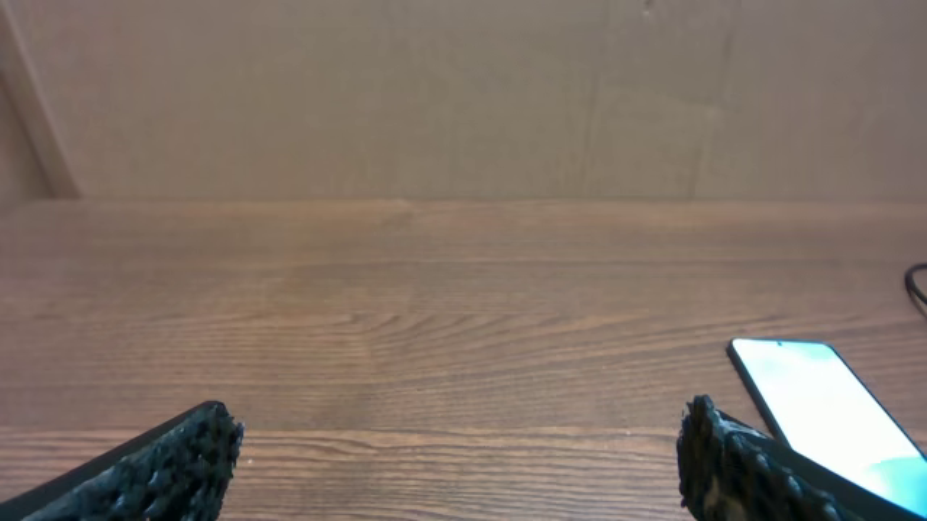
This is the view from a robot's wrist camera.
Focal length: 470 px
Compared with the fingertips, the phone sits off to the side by 23.1 cm right.
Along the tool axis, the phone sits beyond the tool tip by 15.3 cm.
